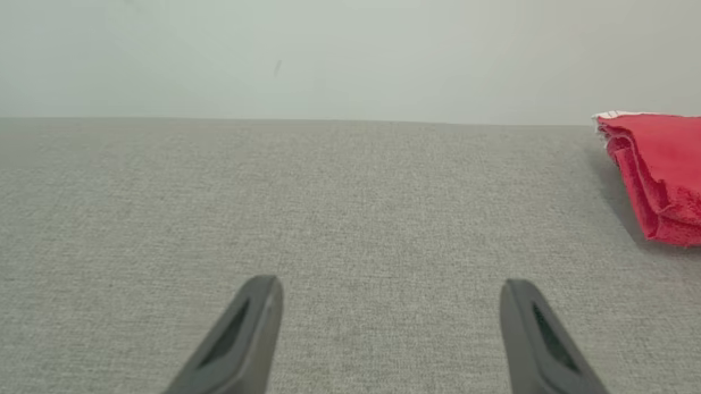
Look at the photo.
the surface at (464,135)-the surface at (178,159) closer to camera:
surface at (178,159)
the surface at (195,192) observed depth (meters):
0.328
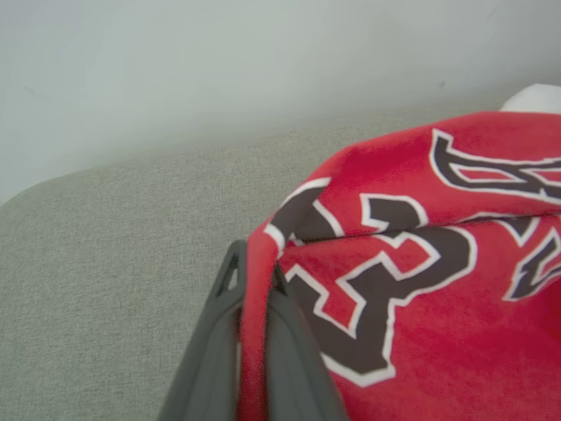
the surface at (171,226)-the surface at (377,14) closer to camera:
surface at (171,226)
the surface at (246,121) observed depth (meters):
0.430
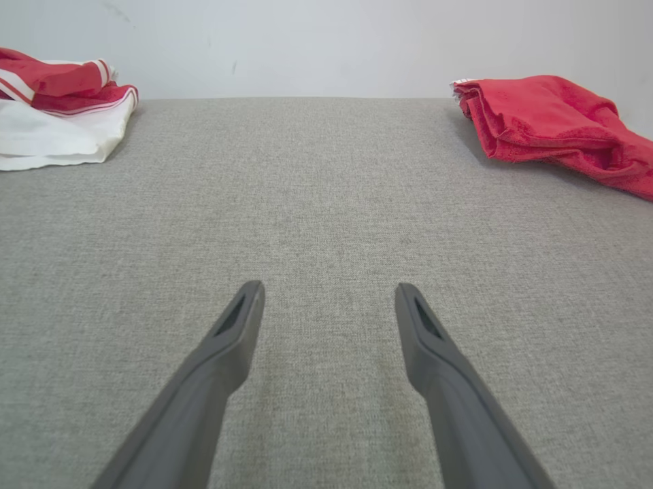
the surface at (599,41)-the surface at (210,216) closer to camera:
surface at (210,216)
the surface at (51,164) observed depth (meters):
0.242
